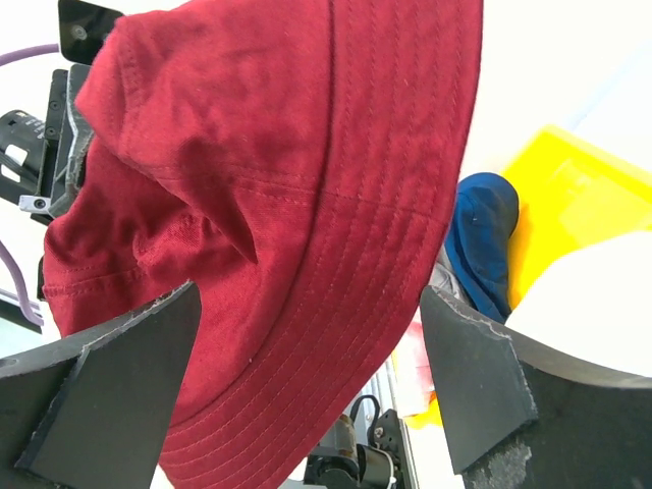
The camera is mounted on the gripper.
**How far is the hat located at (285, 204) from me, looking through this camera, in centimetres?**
15.0 centimetres.

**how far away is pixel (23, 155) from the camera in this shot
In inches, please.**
11.7 inches.

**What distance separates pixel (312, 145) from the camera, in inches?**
5.3 inches.

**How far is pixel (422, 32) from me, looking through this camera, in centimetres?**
12.1 centimetres.

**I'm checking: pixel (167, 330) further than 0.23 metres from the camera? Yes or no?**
No.

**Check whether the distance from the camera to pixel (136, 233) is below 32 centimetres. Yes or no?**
Yes.

